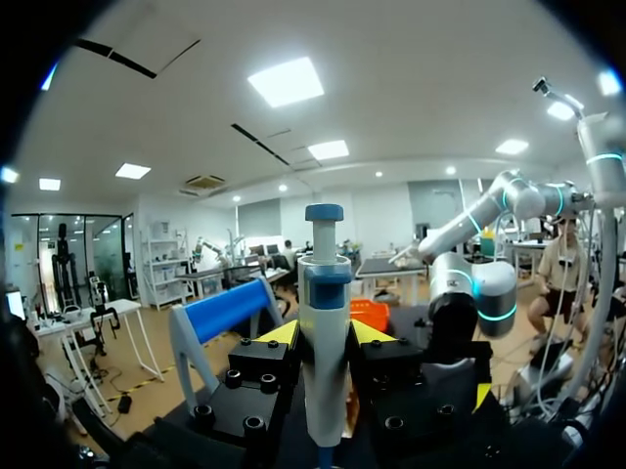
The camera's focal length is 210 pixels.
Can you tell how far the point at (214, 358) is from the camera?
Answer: Approx. 174.4 centimeters.
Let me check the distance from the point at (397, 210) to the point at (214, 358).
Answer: Approx. 525.0 centimeters.
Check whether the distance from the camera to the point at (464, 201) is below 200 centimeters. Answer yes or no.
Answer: No.
